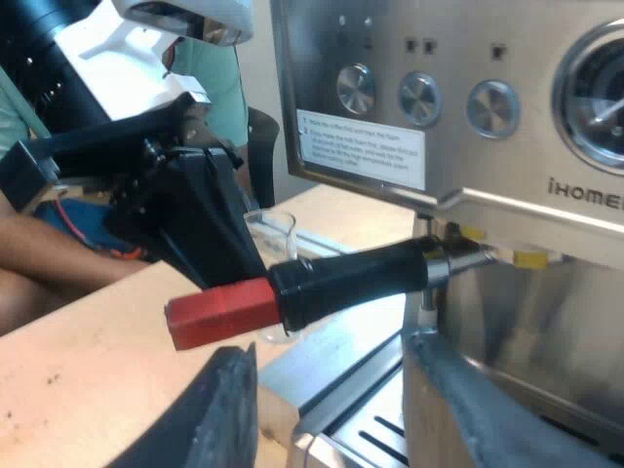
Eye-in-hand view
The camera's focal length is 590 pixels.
point <271, 151> z distance from camera (m) = 1.22
depth offset point <97, 321> relative to point <550, 245> (m) = 0.37
point <289, 96> camera range (m) = 0.28
point <515, 381> camera depth (m) = 0.40
